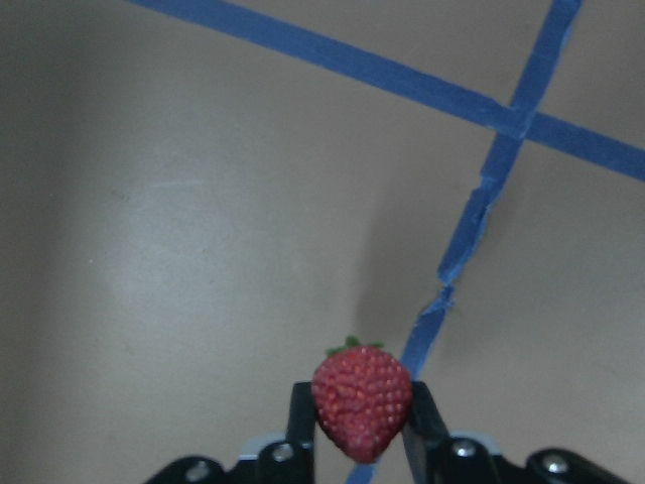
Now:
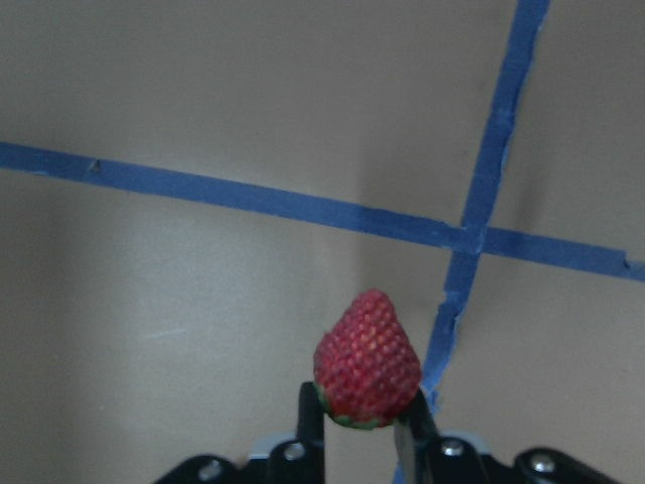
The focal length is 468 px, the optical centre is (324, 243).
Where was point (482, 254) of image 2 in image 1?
[525, 140]
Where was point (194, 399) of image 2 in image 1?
[196, 264]
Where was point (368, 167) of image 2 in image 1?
[427, 28]
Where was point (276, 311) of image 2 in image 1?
[303, 174]
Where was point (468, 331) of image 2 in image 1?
[497, 223]
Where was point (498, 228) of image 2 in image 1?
[546, 114]
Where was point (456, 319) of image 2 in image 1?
[486, 207]
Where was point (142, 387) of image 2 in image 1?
[143, 243]
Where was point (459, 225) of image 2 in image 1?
[507, 104]
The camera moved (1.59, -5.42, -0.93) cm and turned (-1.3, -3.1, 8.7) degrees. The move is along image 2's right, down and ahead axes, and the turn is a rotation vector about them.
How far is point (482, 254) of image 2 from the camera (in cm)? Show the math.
In image 1: (525, 140)
Lens distortion: small
With the camera's turn undone = (525, 140) rotated by (1.3, 3.1, -8.7) degrees = (537, 94)
Parallax in y = 94 - 254 = -160 px
Pixels from centre = 94 - 243 = -149 px
Depth = (focal length · move down - pixels from centre · move ahead) / parallax = (468 · (-5.42) - (-149) · (-0.93)) / (-160) = (-2536.56 - 138.57) / (-160) = -2675.13 / (-160) = 16.7 cm
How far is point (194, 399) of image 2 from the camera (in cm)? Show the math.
In image 1: (196, 264)
Lens distortion: small
With the camera's turn undone = (196, 264) rotated by (1.3, 3.1, -8.7) degrees = (227, 270)
Parallax in y = 270 - 399 = -129 px
Pixels from centre = 270 - 243 = 27 px
Depth = (focal length · move down - pixels from centre · move ahead) / parallax = (468 · (-5.42) - 27 · (-0.93)) / (-129) = (-2536.56 - (-25.11)) / (-129) = -2511.45 / (-129) = 19.5 cm
